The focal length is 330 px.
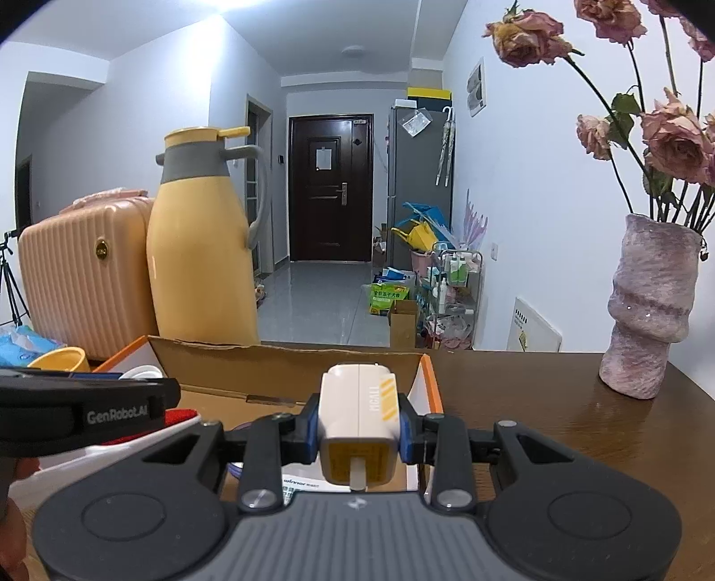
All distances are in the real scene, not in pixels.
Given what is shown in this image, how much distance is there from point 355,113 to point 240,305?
4.334 metres

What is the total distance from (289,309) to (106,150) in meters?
2.431

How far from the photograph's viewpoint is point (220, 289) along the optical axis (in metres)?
0.361

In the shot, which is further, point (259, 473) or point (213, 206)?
point (213, 206)

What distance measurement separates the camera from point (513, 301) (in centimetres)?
135.5

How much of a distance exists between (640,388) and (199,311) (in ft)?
1.882

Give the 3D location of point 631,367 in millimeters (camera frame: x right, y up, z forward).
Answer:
(363, -59, 329)

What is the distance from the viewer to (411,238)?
8.272ft

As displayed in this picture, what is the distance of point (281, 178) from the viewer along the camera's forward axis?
3.997m

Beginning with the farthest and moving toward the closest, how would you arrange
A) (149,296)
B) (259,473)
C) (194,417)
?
(149,296) > (194,417) > (259,473)

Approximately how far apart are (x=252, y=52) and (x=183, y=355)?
145.45 inches

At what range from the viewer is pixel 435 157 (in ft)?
8.244

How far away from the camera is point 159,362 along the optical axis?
35.0cm

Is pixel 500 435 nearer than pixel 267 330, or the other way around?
pixel 500 435

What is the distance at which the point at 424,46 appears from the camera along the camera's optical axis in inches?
91.86

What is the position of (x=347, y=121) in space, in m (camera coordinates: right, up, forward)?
(-0.148, 2.646, 3.808)

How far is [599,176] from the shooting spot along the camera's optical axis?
66.8 cm

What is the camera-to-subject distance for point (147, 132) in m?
2.076

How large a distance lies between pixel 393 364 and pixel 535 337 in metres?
0.976

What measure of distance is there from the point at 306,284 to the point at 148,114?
2.454m

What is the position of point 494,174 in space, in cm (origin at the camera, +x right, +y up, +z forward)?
(72.7, 79.6, 155.9)

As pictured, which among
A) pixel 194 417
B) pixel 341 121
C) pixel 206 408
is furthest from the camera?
pixel 341 121

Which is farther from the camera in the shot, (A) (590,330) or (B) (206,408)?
(A) (590,330)
